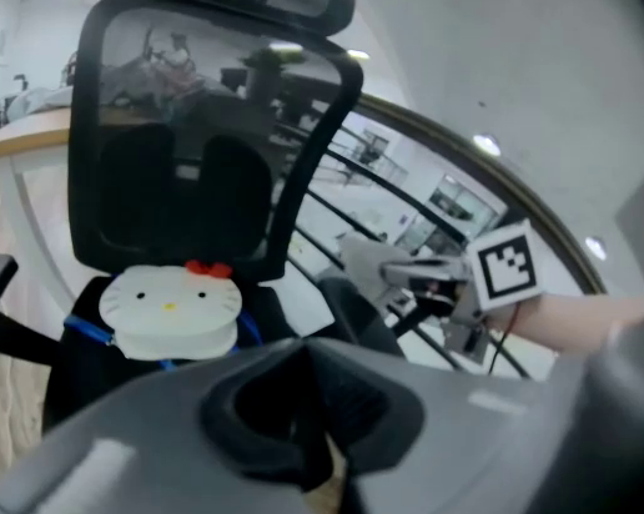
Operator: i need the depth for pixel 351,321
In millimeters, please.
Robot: Roughly 273 millimeters.
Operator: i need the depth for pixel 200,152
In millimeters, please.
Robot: Roughly 238 millimeters.
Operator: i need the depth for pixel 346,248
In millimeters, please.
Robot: Roughly 325 millimeters.
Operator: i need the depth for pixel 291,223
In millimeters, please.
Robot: Roughly 379 millimeters.
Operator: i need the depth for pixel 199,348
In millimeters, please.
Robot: Roughly 261 millimeters.
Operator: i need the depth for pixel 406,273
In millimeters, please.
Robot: Roughly 236 millimeters.
